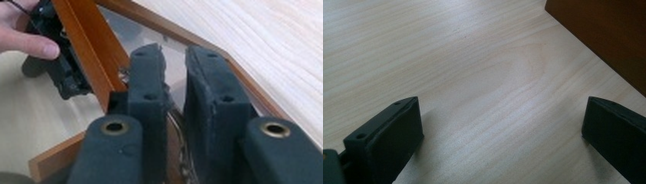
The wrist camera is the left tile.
Input: Give the 3D distance separating point (263, 76) and point (135, 85). Measure in cm.
Output: Roughly 30.5 centimetres
Input: Give the 3D distance separating point (231, 177) and point (262, 168). Measure in cm.
Output: Roughly 2.1 centimetres
Input: Give the 3D distance separating point (279, 107) and point (200, 125). Measure in cm.
Output: Roughly 27.5 centimetres
Input: What is the distance between the camera and point (262, 168), in cm?
Output: Roughly 6.7 centimetres
Input: Distance of point (263, 76) from the lens, in cm?
Output: Roughly 37.1 centimetres
Input: Which one is closer up, point (279, 107) or point (231, 177)?
Output: Point (231, 177)
Input: What's the distance from my viewpoint to point (200, 125), in cm?
Output: Roughly 8.9 centimetres
Input: Say which is nearer to the lens: point (314, 159) or point (135, 85).
Output: Point (314, 159)
